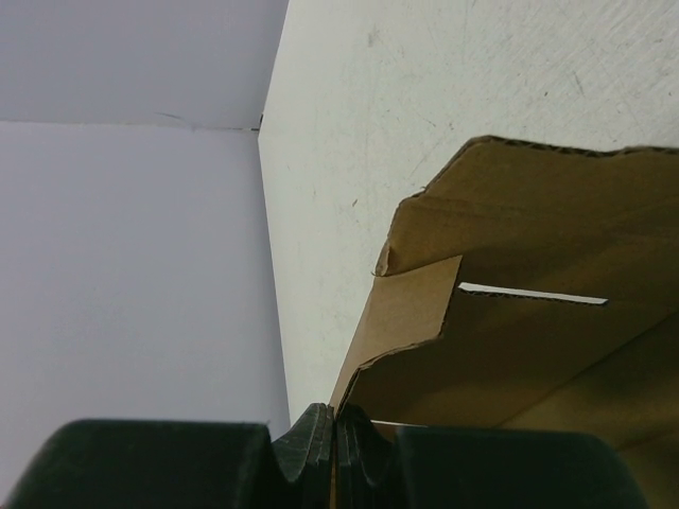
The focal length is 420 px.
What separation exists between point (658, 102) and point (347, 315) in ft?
0.989

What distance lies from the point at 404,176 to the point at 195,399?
554 millimetres

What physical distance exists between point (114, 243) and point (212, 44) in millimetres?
367

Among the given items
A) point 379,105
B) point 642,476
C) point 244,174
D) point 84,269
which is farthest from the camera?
point 244,174

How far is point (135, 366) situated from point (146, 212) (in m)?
0.267

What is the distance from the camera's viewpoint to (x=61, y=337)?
639mm

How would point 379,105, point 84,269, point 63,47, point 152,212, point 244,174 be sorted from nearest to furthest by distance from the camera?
point 379,105
point 63,47
point 84,269
point 152,212
point 244,174

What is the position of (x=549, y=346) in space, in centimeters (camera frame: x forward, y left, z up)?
(13.3, -6.8, -3.0)

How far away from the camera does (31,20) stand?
55.1 cm

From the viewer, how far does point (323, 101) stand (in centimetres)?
43.2

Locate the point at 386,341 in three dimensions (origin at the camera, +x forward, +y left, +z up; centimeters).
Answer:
(9.7, -1.1, -2.1)

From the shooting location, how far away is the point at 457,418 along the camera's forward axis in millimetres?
179

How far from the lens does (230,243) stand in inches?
30.27

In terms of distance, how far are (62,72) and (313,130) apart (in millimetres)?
454

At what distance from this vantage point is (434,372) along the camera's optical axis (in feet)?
0.508

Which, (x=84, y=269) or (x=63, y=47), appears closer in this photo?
(x=63, y=47)

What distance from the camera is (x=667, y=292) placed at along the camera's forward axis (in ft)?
0.362

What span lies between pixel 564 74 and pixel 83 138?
0.827 meters

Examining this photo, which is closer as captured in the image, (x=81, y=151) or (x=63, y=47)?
(x=63, y=47)

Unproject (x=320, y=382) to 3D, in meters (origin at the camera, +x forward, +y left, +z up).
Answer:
(0.496, 0.019, -0.153)

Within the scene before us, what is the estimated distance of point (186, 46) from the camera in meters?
0.639

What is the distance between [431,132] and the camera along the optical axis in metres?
0.240

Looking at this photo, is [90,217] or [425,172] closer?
[425,172]
